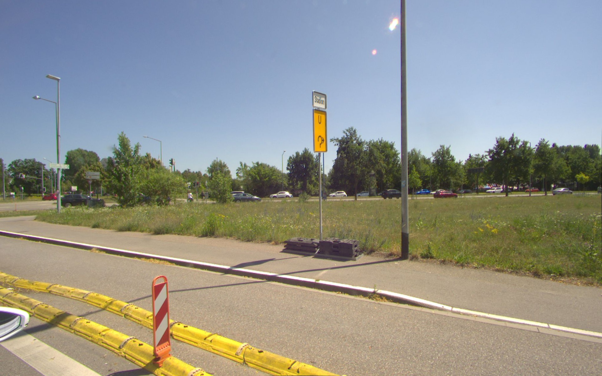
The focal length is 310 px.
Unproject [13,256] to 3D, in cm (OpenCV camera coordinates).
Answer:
(-723, 152, 774)

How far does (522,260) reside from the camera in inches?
236

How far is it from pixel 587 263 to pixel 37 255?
12.1m

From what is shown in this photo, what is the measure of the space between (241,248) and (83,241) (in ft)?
17.6

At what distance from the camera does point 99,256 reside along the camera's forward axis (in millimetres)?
7713

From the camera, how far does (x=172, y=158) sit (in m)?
43.6

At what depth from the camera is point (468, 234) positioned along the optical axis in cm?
958

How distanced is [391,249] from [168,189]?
23.9m

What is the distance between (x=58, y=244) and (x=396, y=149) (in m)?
70.5

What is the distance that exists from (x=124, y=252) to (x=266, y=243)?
3.66 meters

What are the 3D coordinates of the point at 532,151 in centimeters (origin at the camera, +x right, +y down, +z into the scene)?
(3958, -689, 5277)

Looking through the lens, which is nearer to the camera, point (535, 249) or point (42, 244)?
point (535, 249)

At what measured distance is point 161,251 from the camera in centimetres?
772

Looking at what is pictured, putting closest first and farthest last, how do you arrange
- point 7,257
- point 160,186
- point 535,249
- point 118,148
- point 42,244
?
point 535,249 → point 7,257 → point 42,244 → point 118,148 → point 160,186

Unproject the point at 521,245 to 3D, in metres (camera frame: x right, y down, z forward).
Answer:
(5.01, 1.13, 6.99)

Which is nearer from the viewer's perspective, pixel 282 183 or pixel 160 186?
pixel 160 186

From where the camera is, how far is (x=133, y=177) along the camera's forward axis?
24654mm

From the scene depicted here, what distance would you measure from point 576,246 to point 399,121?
180 inches

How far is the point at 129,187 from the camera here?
80.7 feet

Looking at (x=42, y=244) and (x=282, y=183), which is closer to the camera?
(x=42, y=244)

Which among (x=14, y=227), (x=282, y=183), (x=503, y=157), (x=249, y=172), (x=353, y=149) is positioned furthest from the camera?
(x=282, y=183)

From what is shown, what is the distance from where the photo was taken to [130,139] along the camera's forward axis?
24.0 meters

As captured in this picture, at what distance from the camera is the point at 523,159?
170 feet
